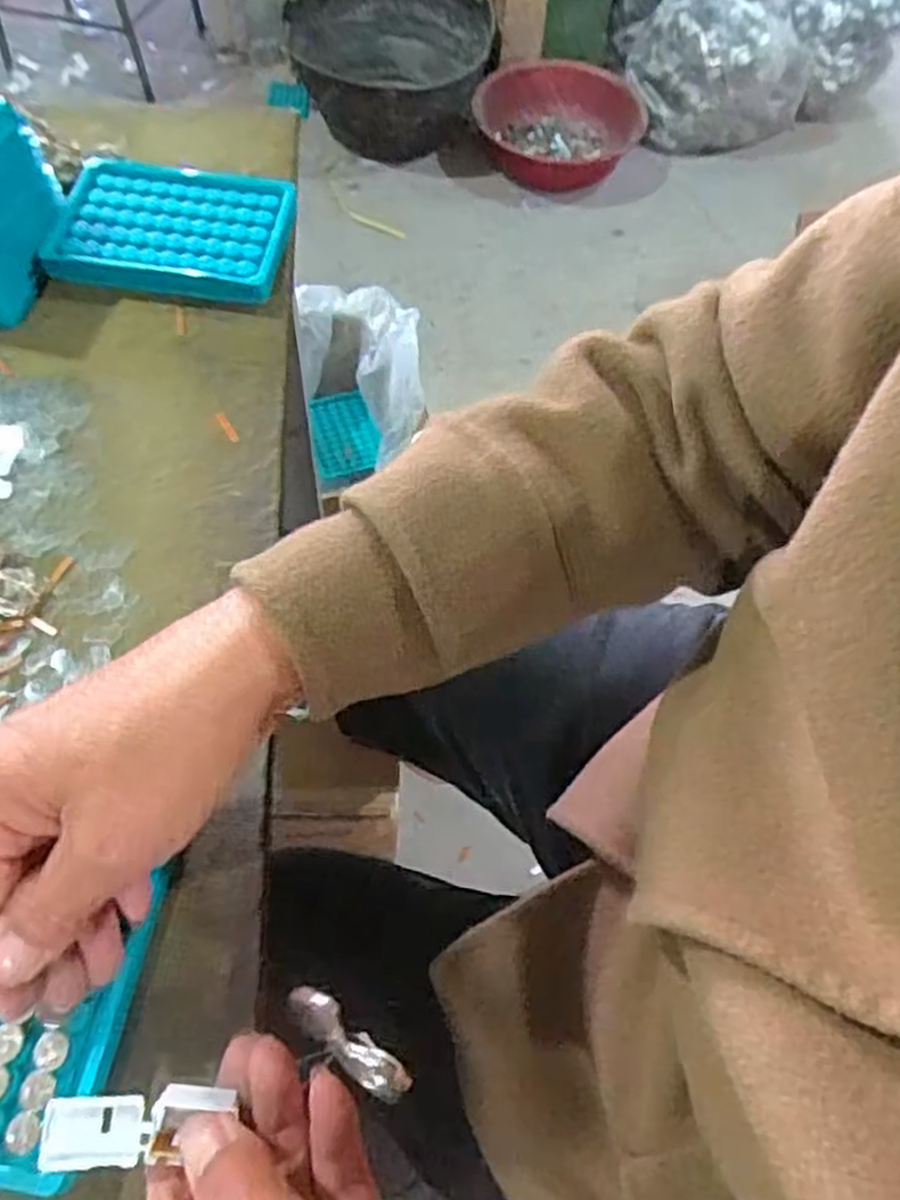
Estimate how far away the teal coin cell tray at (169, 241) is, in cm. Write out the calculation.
Edge pixels: (58, 220), (287, 250)
Real span: about 13.9 cm
Span in pixels = sqrt((287 - 58)^2 + (250 - 220)^2) = 231 px
Focal length: about 810 px
Distance = focal length * real span / span in pixels = 810 * 13.9 / 231 = 48.7 cm
